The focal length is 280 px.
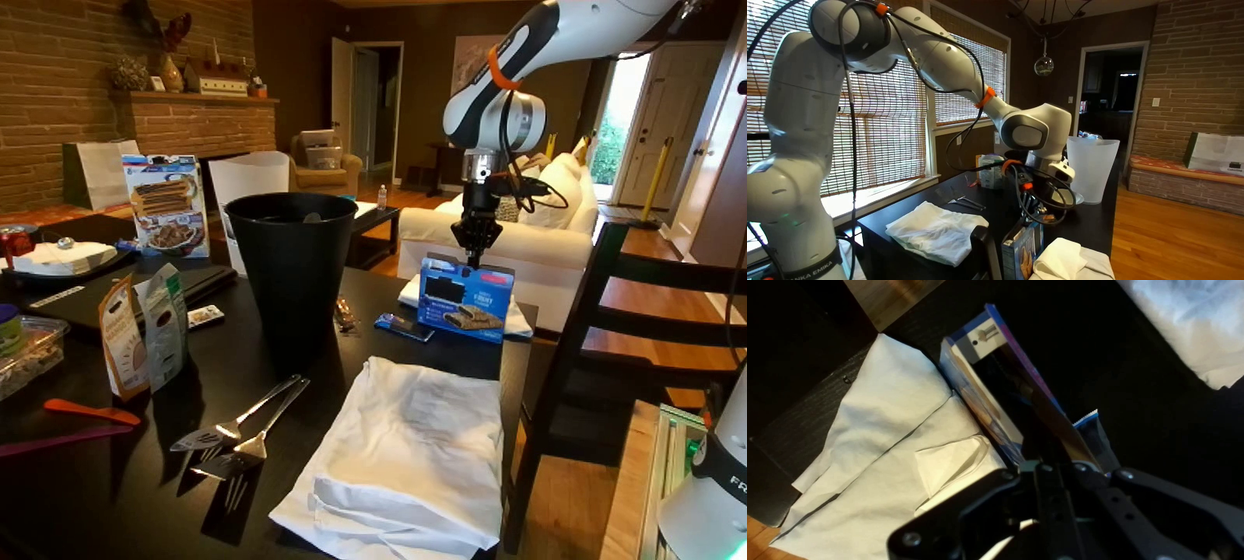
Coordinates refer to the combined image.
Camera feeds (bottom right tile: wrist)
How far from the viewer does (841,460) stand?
284mm

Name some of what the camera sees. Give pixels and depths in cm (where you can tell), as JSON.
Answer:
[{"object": "packet", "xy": [1097, 438], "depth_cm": 34.6}, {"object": "box", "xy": [983, 396]}]

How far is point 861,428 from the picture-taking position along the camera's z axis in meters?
0.291

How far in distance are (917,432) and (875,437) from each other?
0.042 meters

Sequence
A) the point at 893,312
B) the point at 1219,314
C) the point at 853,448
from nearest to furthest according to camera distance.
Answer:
1. the point at 853,448
2. the point at 1219,314
3. the point at 893,312

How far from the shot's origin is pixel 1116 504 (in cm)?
9.4

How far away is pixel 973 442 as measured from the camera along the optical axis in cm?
30.7

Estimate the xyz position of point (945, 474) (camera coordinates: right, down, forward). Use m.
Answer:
(-0.056, 0.057, 0.308)

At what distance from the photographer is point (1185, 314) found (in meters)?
0.315

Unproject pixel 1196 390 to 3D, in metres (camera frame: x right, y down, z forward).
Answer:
(0.249, -0.038, 0.356)

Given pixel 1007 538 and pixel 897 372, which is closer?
pixel 1007 538

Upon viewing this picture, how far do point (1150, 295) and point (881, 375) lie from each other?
0.301 meters

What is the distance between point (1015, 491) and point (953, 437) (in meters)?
0.196

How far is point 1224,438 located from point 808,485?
0.504 meters

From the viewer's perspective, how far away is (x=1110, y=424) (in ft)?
1.151

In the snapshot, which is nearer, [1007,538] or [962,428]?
[1007,538]

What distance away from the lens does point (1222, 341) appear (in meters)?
0.315

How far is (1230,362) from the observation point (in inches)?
12.71
